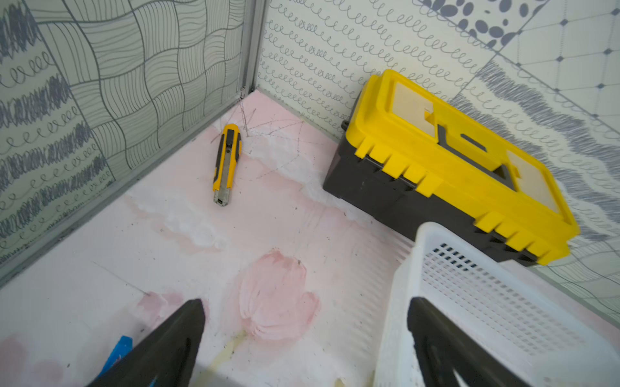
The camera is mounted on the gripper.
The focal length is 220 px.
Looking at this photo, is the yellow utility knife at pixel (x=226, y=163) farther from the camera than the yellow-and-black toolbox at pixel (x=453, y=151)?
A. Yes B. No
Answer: A
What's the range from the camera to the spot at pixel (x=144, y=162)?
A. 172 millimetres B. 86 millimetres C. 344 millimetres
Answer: C
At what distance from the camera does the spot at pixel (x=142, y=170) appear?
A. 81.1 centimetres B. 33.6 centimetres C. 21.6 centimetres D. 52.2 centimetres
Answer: B
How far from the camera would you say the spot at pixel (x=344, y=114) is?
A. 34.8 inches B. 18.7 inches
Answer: B
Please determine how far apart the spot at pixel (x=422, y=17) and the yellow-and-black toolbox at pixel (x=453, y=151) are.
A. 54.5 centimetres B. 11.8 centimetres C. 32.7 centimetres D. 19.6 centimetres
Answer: D
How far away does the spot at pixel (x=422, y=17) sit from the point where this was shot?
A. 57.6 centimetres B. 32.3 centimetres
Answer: B
